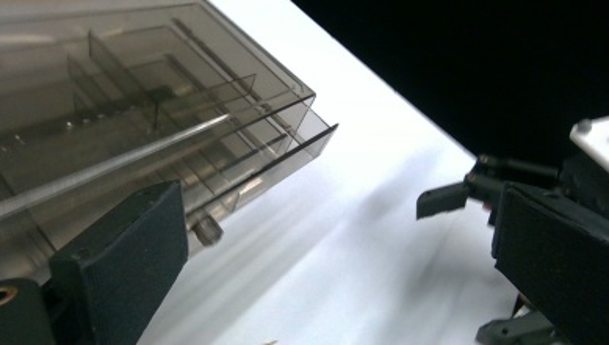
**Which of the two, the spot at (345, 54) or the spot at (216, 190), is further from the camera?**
spot at (345, 54)

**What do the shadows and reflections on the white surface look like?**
They look like soft, blurry grey streaks.

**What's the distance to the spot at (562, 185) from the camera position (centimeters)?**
22.2

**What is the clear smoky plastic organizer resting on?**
It is resting on a white surface.

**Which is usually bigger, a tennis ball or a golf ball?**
A tennis ball

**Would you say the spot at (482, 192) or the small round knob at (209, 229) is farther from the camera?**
spot at (482, 192)

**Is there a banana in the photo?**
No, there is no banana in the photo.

